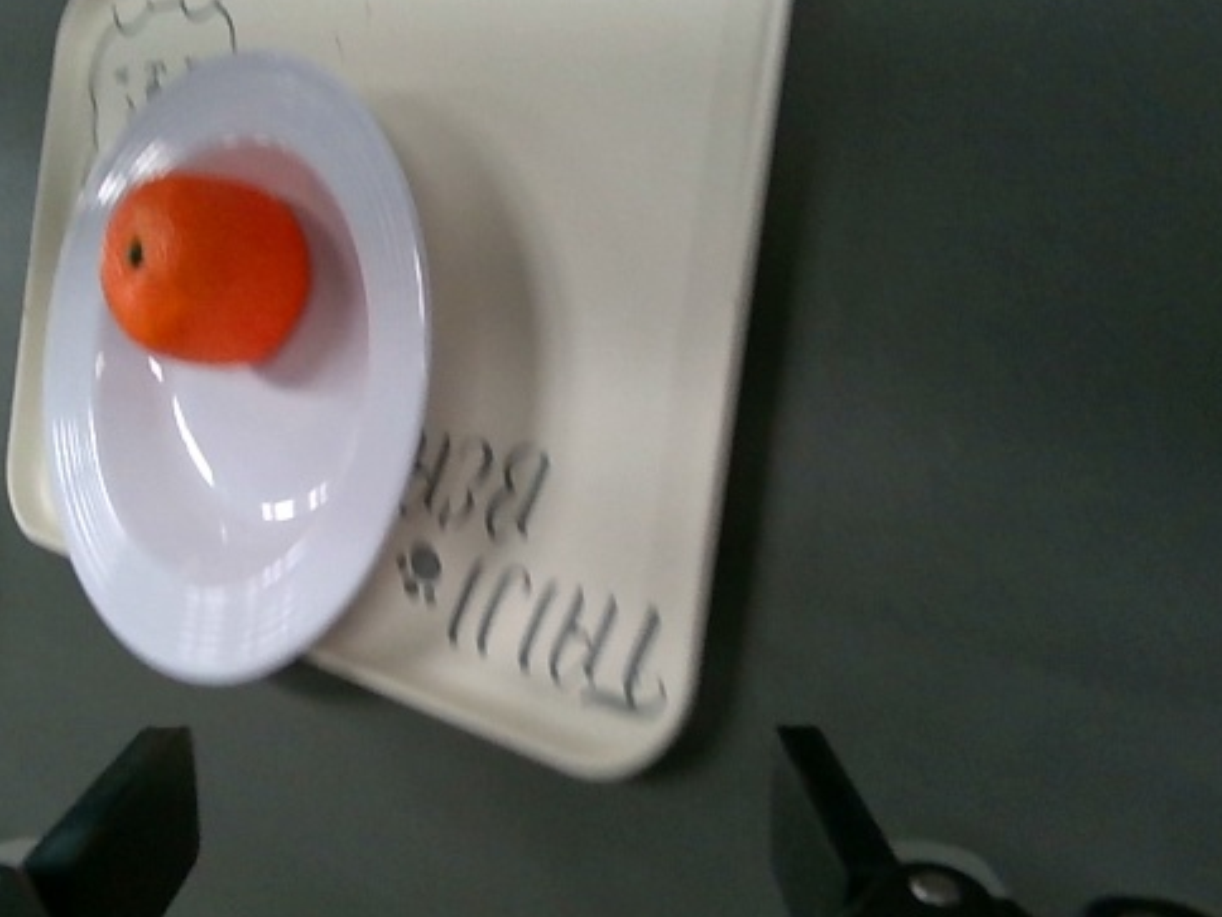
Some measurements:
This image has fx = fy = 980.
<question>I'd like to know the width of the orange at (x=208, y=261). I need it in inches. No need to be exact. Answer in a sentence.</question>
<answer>To grasp the orange at (x=208, y=261), the gripper must open about 3 inches.</answer>
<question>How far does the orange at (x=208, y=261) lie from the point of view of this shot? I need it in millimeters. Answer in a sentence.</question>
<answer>Measured from the camera, the orange at (x=208, y=261) is 325 millimeters away.</answer>
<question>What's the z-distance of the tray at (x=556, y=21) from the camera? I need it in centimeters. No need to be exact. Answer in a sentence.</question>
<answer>The depth of the tray at (x=556, y=21) is 31 centimeters.</answer>
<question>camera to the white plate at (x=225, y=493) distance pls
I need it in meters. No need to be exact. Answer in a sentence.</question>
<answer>The camera is separated from the white plate at (x=225, y=493) by 0.40 meters.</answer>
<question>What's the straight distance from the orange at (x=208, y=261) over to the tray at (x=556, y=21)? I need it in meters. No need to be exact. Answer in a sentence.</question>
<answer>The orange at (x=208, y=261) and the tray at (x=556, y=21) are 0.14 meters apart.</answer>
